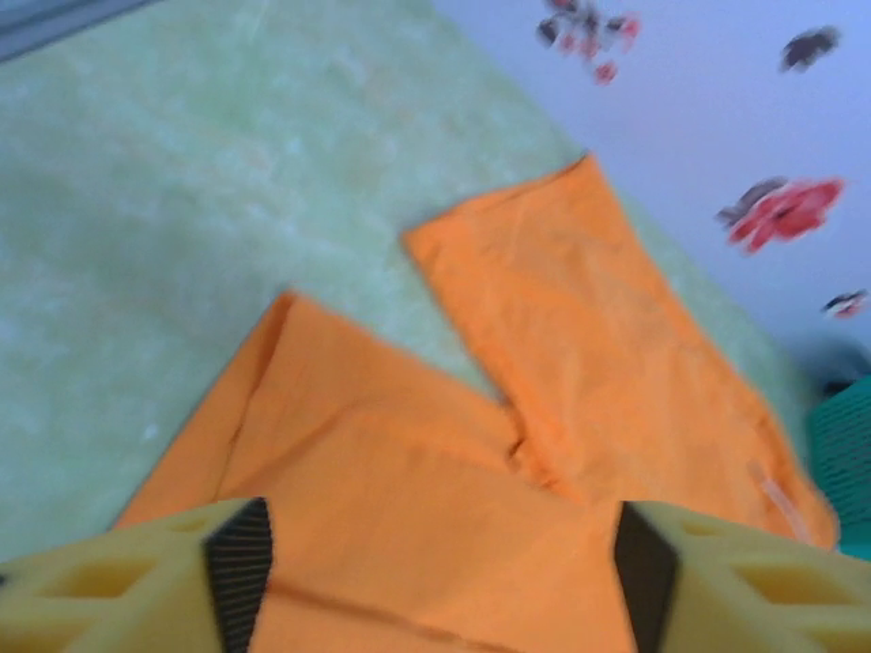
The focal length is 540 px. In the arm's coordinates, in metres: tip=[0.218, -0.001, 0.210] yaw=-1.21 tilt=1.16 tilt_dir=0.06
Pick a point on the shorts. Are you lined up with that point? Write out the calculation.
Shorts: at (451, 463)
Going straight down, the gripper lands at: (189, 585)
Gap right in the image: about 0.140 m
Gap up in the image: about 0.082 m
Image right, in the arm's axes = (cos(yaw), sin(yaw)) = (cos(-1.21), sin(-1.21)) = (0.353, -0.936)
Image up, in the arm's axes = (-sin(yaw), cos(yaw)) = (0.936, 0.353)
Move = gap right * image right + gap up * image up = 0.140 * (0.353, -0.936) + 0.082 * (0.936, 0.353) = (0.126, -0.102) m
Goal = tip + move = (0.218, -0.001) + (0.126, -0.102) = (0.344, -0.103) m
Length of the move = sqrt(0.126^2 + (-0.102)^2) = 0.162 m
Lined up (within 0.02 m)? 0.162 >= 0.02, so no
